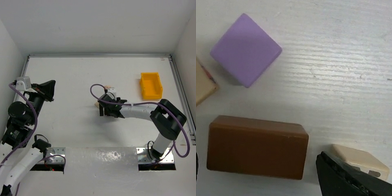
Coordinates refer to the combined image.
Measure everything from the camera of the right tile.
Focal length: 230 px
the purple block at 246,49 forward distance from tips along the gripper's pointing direction: 3.1 cm.
tool tip to the dark brown block at 257,147: 1.4 cm.
the small pale tan block at 357,159 depth: 14.7 cm.
